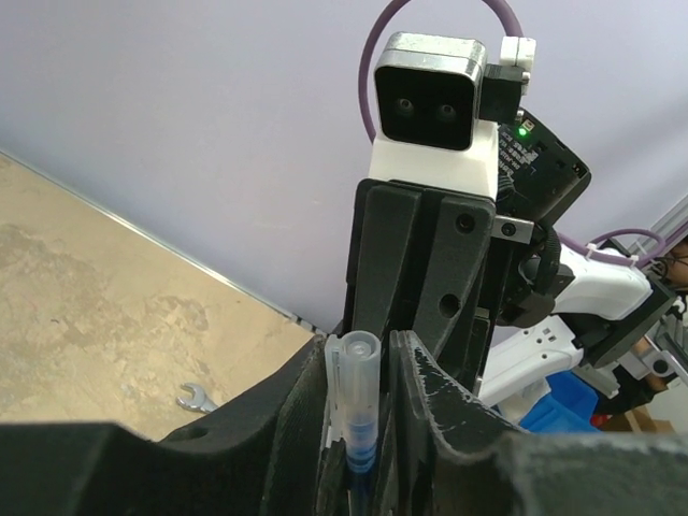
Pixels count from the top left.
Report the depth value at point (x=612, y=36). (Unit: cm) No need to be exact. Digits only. 56
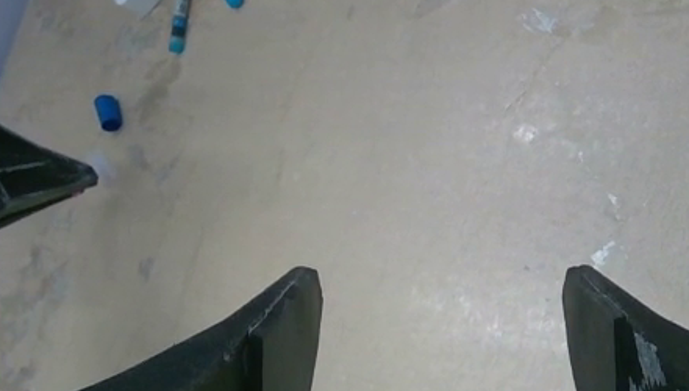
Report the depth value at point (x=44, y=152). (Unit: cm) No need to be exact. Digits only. 50
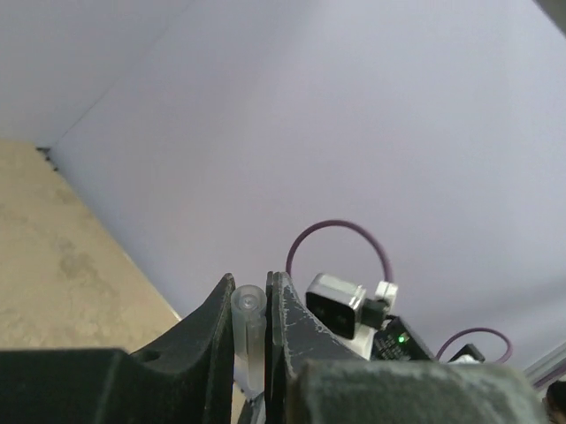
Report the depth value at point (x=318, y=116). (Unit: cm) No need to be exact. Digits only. 78
